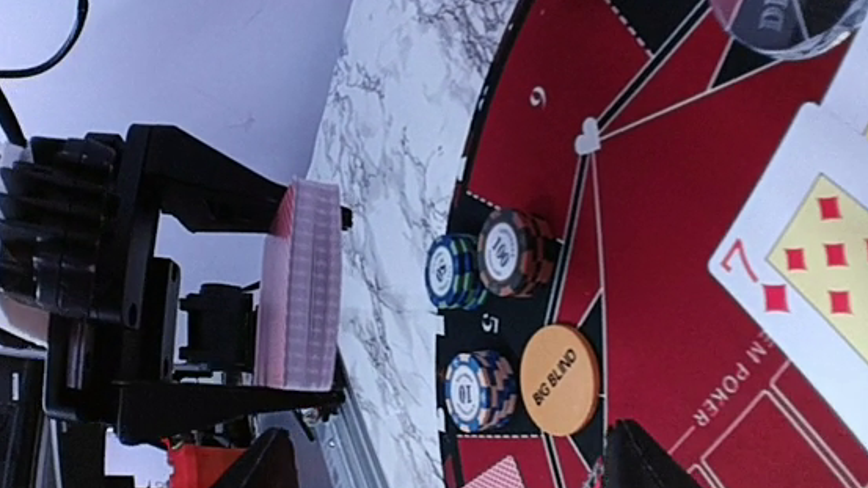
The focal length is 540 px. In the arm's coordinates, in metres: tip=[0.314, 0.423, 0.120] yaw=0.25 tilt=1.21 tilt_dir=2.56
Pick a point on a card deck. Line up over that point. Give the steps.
Card deck: at (840, 254)
Going straight down, the gripper lands at: (743, 393)
Error right in the picture ≈ 0.037 m
Error up in the picture ≈ 0.037 m
Picture right, in the arm's axes = (cos(yaw), sin(yaw)) = (cos(0.25), sin(0.25)) = (0.969, 0.247)
Picture up, in the arm's axes = (-sin(yaw), cos(yaw)) = (-0.247, 0.969)
Move = error right · picture right + error up · picture up = 0.037 · (0.969, 0.247) + 0.037 · (-0.247, 0.969) = (0.027, 0.045) m
Goal = tip + move = (0.314, 0.423) + (0.027, 0.045) = (0.341, 0.468) m
Distance to move = √(0.027² + 0.045²) = 0.052 m
Lined up already (within 0.02 m)? 0.052 ≥ 0.02, so no
